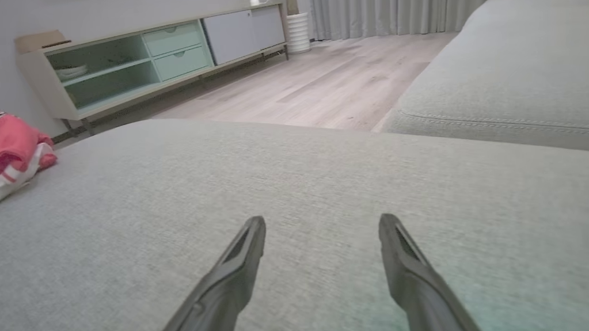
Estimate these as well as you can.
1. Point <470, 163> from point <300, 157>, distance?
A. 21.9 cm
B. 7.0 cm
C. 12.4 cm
C.
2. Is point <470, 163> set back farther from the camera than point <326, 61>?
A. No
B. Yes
A.
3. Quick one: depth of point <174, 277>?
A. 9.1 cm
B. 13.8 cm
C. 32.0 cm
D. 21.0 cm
B.
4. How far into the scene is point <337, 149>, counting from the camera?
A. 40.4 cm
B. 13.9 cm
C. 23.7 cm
C.
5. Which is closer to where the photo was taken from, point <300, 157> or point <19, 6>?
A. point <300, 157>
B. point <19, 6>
A.
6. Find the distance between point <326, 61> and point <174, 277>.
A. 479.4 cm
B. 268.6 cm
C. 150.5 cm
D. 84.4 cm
B.
